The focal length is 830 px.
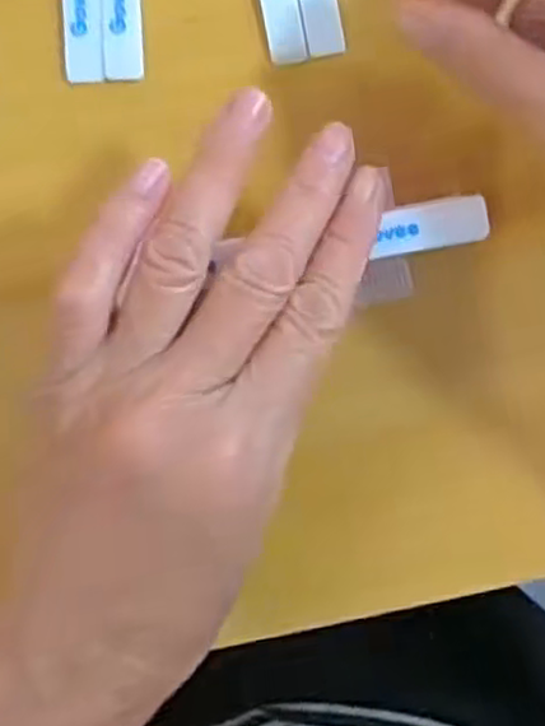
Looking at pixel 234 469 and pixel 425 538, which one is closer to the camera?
pixel 234 469

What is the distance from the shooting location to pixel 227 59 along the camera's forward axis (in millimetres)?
257

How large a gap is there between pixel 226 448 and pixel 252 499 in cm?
1.5

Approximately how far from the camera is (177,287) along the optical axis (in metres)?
0.206

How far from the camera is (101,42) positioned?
9.93 inches

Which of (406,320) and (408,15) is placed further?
(406,320)

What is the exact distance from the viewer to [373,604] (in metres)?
0.289

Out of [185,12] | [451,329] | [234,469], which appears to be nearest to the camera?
[234,469]

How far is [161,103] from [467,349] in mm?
131

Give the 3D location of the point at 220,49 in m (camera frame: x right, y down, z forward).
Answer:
(-0.017, -0.101, 0.256)

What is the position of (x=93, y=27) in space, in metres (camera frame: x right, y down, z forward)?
(-0.058, -0.107, 0.251)

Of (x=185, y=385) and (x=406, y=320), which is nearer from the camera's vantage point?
(x=185, y=385)

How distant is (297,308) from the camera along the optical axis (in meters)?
0.218

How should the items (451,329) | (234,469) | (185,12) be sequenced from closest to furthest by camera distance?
(234,469)
(185,12)
(451,329)

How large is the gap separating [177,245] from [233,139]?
33mm

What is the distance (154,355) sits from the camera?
207mm

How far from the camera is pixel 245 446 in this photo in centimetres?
20.3

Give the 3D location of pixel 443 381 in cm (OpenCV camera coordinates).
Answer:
(5.7, 0.5, 28.8)

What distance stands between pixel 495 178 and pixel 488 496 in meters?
0.104

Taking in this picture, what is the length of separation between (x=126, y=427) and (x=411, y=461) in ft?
0.395

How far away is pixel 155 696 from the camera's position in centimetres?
23.3

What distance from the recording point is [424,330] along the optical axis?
0.287 metres
